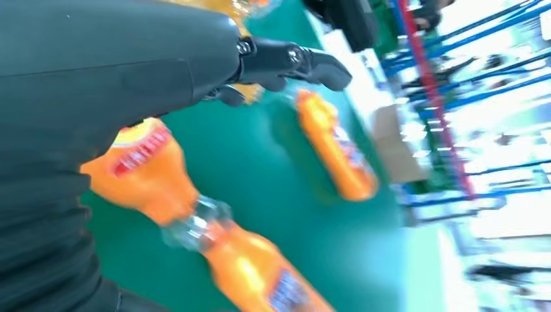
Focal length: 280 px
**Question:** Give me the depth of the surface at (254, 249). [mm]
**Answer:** Roughly 308 mm.

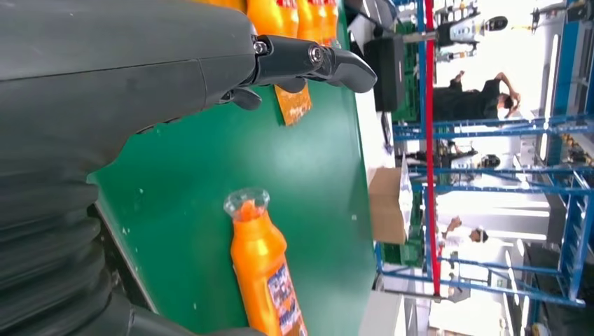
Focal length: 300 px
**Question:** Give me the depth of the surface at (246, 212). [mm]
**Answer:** Roughly 387 mm.

